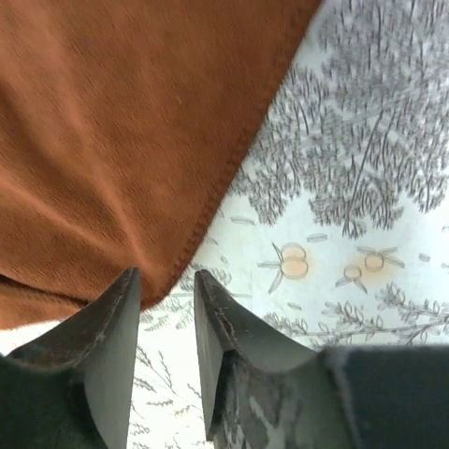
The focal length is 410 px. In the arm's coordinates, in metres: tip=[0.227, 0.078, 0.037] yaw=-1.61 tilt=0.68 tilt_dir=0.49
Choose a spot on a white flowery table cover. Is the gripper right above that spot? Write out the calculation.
White flowery table cover: at (383, 238)
Going straight down, the gripper lands at: (195, 247)
Error right in the picture ≈ 0.073 m
Error up in the picture ≈ 0.012 m
Picture right, in the arm's axes = (cos(yaw), sin(yaw)) = (cos(-1.61), sin(-1.61)) = (-0.039, -0.999)
Picture up, in the arm's axes = (-sin(yaw), cos(yaw)) = (0.999, -0.039)
Move = error right × picture right + error up × picture up = 0.073 × (-0.039, -0.999) + 0.012 × (0.999, -0.039) = (0.009, -0.073) m
Goal = tip + move = (0.227, 0.078) + (0.009, -0.073) = (0.236, 0.005) m
Length of the move = √(0.009² + (-0.073)²) = 0.074 m
Lined up (within 0.02 m)? 0.074 ≥ 0.02, so no
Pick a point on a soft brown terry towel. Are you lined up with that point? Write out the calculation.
Soft brown terry towel: at (25, 173)
Going straight down, the gripper lands at: (195, 247)
Error right in the picture ≈ -0.086 m
Error up in the picture ≈ 0.028 m
Picture right, in the arm's axes = (cos(yaw), sin(yaw)) = (cos(-1.61), sin(-1.61)) = (-0.039, -0.999)
Picture up, in the arm's axes = (-sin(yaw), cos(yaw)) = (0.999, -0.039)
Move = error right × picture right + error up × picture up = -0.086 × (-0.039, -0.999) + 0.028 × (0.999, -0.039) = (0.031, 0.085) m
Goal = tip + move = (0.227, 0.078) + (0.031, 0.085) = (0.258, 0.163) m
Length of the move = √(0.031² + 0.085²) = 0.090 m
Lined up (within 0.02 m)? 0.090 ≥ 0.02, so no
